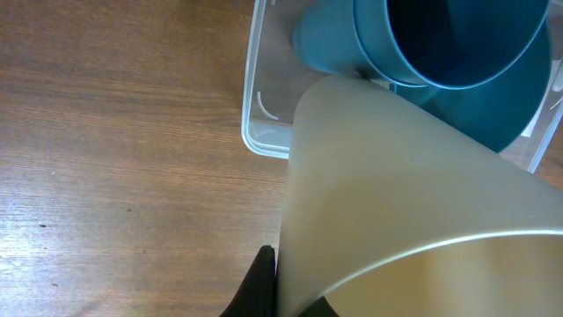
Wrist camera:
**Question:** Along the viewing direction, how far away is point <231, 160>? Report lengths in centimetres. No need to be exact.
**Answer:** ~34 cm

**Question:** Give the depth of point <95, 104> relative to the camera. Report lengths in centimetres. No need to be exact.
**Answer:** ~29 cm

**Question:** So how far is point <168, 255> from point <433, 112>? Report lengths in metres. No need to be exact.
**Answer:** ~0.37 m

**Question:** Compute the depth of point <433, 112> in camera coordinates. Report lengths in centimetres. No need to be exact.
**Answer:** ~34 cm

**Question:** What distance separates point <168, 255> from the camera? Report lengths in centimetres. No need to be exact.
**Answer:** ~36 cm

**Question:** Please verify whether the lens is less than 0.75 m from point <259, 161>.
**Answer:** Yes

